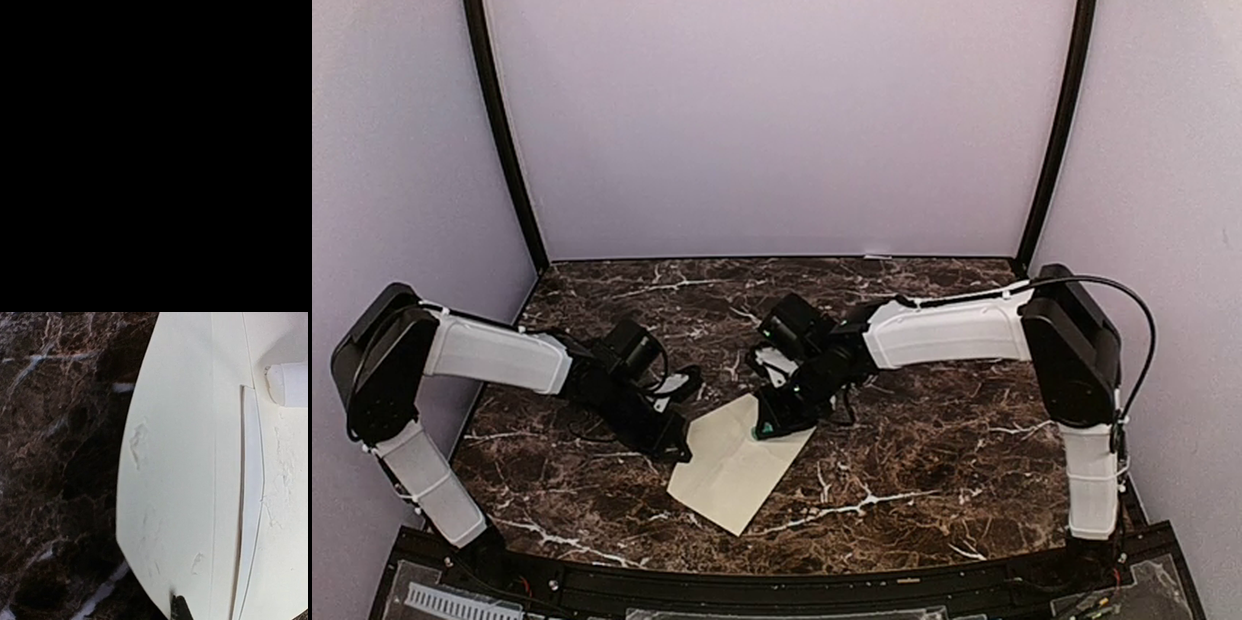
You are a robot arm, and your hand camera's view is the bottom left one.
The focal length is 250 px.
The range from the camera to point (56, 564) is 8 centimeters.
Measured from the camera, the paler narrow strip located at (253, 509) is 11 centimeters away.
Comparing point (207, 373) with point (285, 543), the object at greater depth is point (285, 543).
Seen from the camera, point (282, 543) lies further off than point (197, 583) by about 2 centimeters.
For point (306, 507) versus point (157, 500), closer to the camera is point (157, 500).
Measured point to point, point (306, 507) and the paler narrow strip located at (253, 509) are 5 centimeters apart.
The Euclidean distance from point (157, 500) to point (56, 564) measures 4 centimeters.
